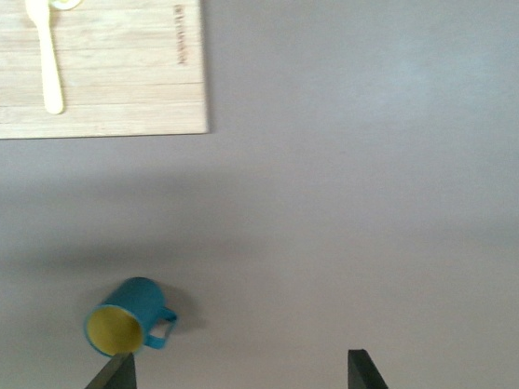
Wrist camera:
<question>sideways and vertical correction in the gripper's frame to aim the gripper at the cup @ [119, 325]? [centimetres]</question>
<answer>19.5 to the left, 12.1 down</answer>
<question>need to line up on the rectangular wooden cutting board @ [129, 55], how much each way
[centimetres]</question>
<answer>15.9 to the left, 23.8 up</answer>
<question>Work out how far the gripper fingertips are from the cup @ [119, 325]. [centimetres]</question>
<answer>40.4</answer>
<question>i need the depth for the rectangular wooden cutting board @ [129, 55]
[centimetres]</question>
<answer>44.9</answer>
